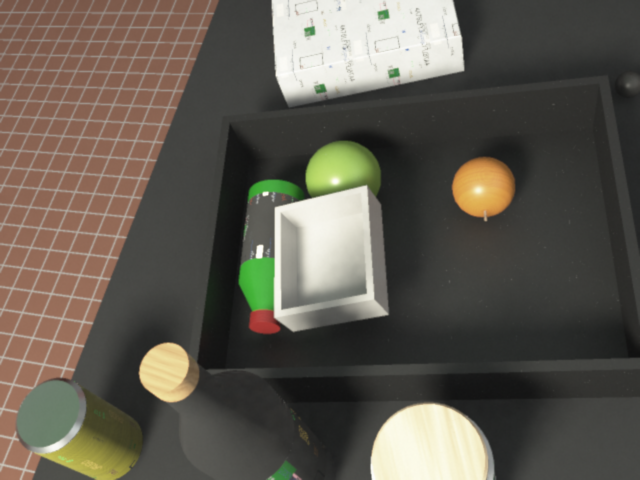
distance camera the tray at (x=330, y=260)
71.7 cm
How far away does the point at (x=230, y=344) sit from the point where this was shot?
76.0 cm
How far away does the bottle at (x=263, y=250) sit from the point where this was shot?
73.4 cm
